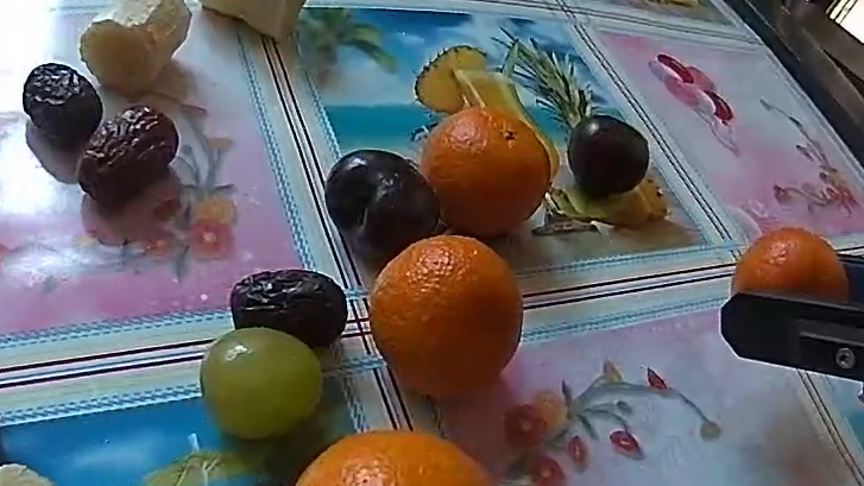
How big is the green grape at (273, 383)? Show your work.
Physical size ≈ 2.6 cm
Edge pixels: (201, 383), (321, 383)
Size in the image = 321 - 201 = 120 px
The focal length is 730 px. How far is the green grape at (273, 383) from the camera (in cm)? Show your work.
Depth = focal length * physical size / size in the image = 730 * 2.6 / 120 = 15.8 cm
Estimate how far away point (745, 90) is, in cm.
32.6
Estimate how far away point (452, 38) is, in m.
0.27
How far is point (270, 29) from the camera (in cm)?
23.3
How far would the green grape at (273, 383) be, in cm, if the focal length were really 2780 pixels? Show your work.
Depth = focal length * physical size / size in the image = 2780 * 2.6 / 120 = 60.2 cm
